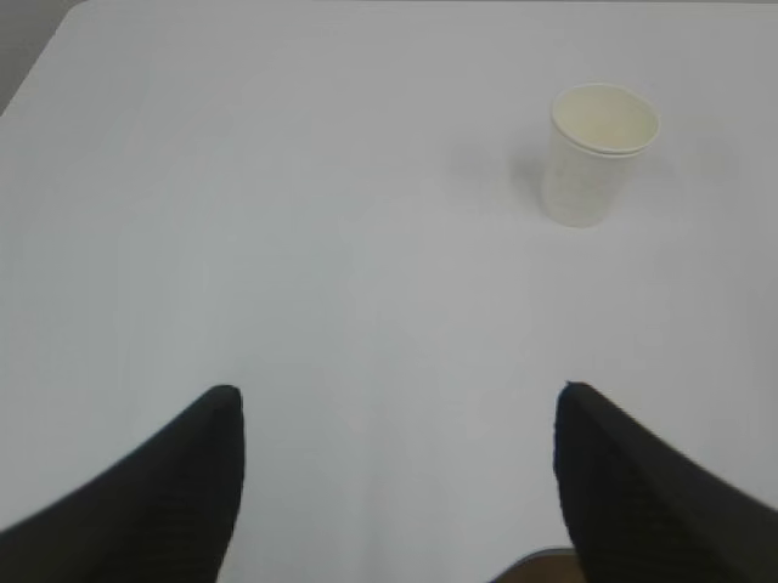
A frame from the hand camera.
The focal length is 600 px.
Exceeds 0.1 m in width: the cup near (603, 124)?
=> no
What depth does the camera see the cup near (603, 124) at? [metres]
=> ~0.441 m
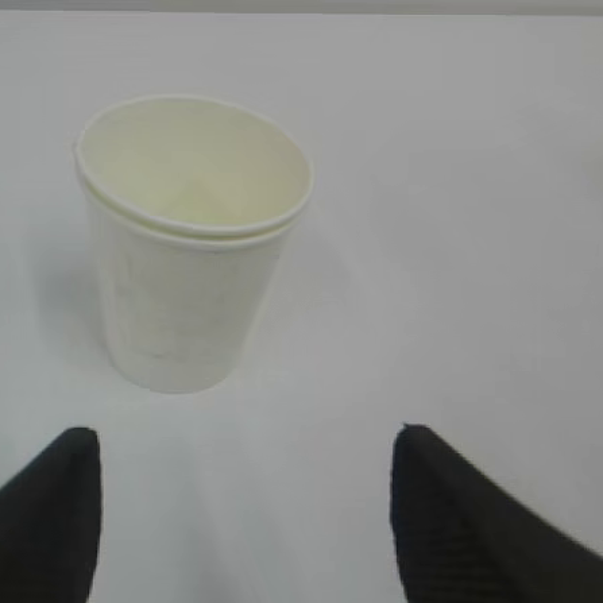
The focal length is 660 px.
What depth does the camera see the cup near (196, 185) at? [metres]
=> ~0.236 m
